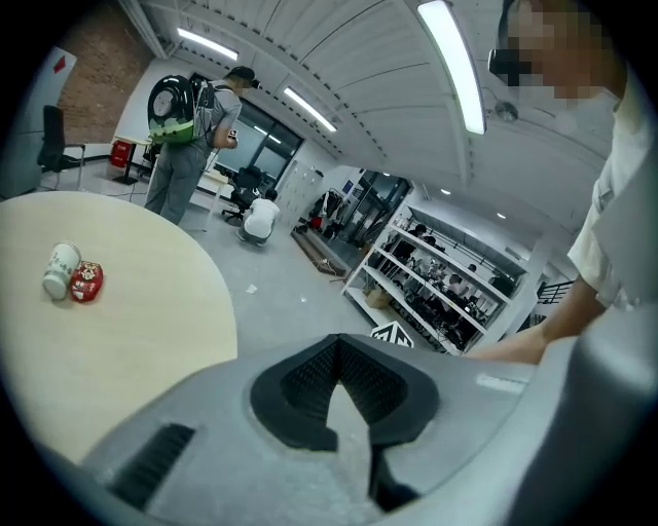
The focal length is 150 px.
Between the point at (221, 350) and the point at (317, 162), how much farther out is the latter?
~395 cm

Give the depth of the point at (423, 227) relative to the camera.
~241 cm

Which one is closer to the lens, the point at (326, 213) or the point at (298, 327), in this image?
The point at (298, 327)

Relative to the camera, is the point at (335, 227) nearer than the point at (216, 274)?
No

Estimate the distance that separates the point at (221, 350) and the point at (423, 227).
~289 cm

